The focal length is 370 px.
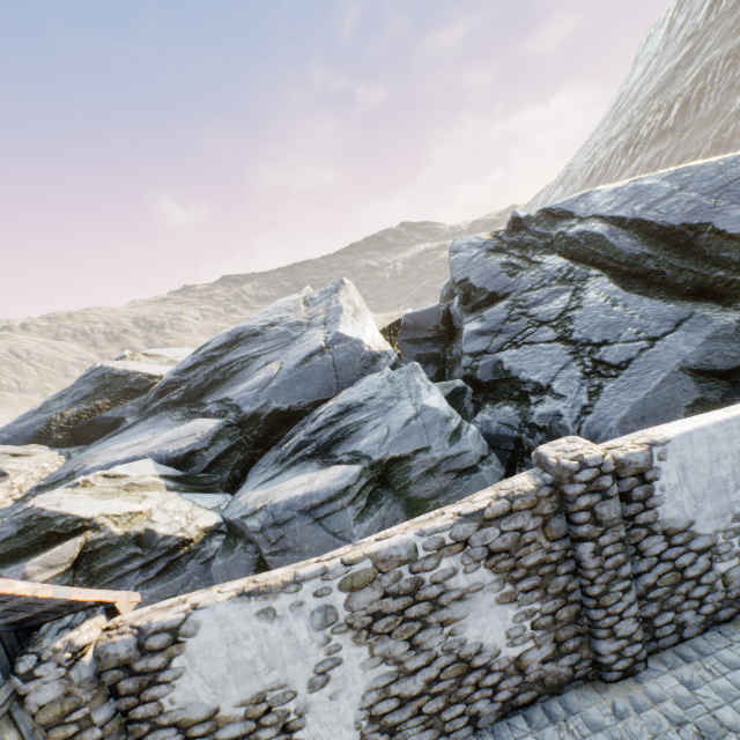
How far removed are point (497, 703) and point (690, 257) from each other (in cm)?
1087

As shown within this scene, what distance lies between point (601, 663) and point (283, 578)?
4.39 meters

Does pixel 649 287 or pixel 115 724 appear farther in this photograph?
pixel 649 287

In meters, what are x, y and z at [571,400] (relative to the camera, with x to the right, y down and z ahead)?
(4.35, 0.66, 7.98)

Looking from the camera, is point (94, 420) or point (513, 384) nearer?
point (513, 384)

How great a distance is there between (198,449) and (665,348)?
488 inches

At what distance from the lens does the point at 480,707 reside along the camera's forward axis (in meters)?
4.84

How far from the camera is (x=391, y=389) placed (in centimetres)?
1086

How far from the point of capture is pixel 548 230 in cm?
1330

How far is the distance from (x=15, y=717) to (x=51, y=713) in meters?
0.32

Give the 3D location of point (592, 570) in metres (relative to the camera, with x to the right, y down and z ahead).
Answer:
(2.79, 2.51, 4.63)

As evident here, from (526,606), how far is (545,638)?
59cm

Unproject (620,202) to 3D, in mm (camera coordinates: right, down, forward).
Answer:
(7717, -5151, 11406)

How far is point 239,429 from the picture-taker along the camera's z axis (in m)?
12.5

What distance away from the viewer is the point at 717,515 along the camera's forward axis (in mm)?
4984

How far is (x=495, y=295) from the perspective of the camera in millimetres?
12430

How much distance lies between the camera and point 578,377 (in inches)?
329

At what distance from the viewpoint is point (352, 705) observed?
4.53 metres

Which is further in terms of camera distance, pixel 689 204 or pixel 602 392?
pixel 689 204

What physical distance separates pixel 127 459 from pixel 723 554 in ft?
47.0

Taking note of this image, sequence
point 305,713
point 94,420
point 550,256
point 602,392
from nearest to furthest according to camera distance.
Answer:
point 305,713 < point 602,392 < point 550,256 < point 94,420

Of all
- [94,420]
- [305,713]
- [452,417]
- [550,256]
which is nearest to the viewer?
[305,713]

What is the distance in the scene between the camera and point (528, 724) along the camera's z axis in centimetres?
478
